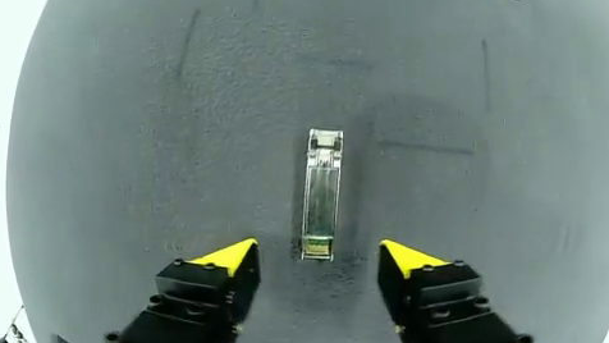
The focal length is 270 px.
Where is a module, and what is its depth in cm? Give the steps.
Location: (321, 192)
Endpoints: (317, 258), (326, 129)
Size in the image = √((326 − 317)² + (258 − 129)²) = 129 px
Real size ≈ 5.9 cm
Distance = focal length × real size ÷ size in the image = 270 × 5.9 ÷ 129 = 12.3 cm
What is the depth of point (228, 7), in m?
0.124
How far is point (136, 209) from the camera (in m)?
0.110
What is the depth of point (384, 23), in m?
0.130
